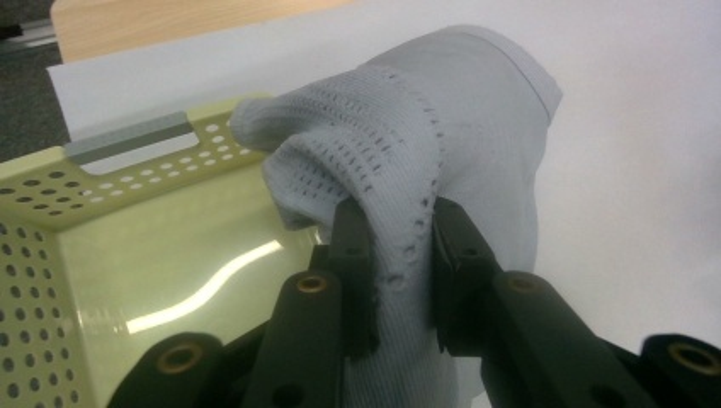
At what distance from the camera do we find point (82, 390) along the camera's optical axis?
10.30 inches

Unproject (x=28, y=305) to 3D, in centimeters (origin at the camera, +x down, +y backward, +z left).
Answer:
(6.6, -24.1, 21.8)

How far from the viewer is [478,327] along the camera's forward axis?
79mm

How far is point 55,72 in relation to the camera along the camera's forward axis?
0.336 m

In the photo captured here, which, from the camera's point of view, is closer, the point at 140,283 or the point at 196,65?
the point at 140,283

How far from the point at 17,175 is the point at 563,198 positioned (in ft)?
1.477

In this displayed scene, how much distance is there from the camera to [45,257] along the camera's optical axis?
273 millimetres

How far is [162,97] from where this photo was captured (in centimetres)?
34.4

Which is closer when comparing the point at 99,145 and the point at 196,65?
the point at 99,145

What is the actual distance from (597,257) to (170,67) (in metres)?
0.458

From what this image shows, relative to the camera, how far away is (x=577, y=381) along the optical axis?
0.049m

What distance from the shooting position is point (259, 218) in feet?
1.069

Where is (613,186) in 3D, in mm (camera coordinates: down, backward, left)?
(-19, -390, -269)

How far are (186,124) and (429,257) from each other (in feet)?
0.740

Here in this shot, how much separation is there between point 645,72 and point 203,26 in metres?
0.511

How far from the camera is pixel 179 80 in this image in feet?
1.151

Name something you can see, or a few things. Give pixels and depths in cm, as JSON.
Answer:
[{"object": "basket", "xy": [109, 255], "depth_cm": 29.9}, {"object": "garment", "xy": [408, 170], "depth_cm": 9.7}]
